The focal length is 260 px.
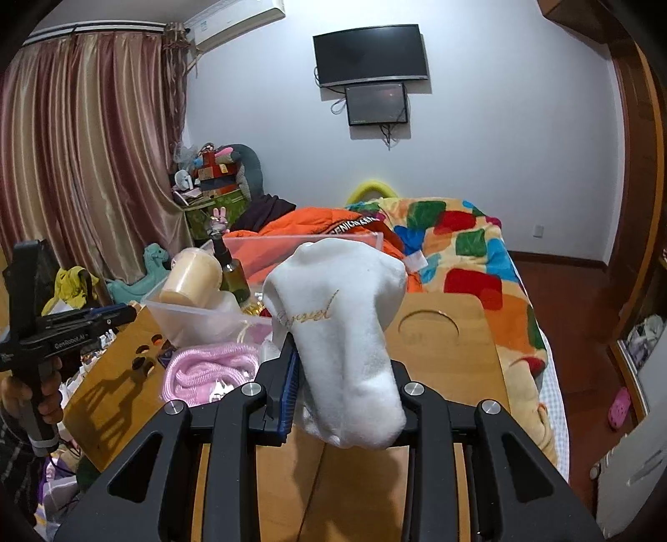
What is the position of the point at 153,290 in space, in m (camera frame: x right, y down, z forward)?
(-0.210, 0.017, 0.257)

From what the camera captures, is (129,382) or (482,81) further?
(482,81)

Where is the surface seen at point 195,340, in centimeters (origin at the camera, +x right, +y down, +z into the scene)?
(-14.6, 7.0, 25.0)

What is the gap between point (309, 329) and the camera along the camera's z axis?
90 millimetres

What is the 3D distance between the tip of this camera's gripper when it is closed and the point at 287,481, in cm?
12.0

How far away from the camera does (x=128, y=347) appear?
0.920 ft

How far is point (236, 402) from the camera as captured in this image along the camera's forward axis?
0.068 meters

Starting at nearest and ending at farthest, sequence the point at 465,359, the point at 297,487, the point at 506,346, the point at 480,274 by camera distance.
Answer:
the point at 297,487 → the point at 465,359 → the point at 506,346 → the point at 480,274

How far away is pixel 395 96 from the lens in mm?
1302

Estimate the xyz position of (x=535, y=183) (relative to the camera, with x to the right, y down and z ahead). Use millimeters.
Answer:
(1476, -668, 1303)

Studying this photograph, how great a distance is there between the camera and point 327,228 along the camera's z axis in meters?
0.487

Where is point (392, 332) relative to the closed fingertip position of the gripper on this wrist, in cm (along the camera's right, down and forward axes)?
(6.9, 2.5, 14.4)

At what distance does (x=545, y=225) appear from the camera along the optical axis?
1.421 m

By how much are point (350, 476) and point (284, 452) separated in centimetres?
5.5

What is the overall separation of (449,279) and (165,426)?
654 mm

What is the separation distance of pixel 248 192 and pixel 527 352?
1929mm

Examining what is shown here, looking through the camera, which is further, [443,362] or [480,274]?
[480,274]

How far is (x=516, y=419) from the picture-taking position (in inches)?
9.20

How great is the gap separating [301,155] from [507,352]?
1.819 m

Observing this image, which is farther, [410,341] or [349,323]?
[410,341]

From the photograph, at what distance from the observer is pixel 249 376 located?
0.187 m

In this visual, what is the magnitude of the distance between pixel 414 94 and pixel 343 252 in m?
1.776

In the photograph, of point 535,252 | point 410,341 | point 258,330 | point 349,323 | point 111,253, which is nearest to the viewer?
point 349,323

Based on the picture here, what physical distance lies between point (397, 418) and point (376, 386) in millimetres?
12

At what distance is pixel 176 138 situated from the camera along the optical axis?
1.762 metres

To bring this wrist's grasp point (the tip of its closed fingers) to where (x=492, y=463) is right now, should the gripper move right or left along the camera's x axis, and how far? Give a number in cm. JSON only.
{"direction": "right", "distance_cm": 3.9}

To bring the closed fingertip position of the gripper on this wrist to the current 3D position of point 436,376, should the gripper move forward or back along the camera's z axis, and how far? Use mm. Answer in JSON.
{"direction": "forward", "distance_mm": 85}
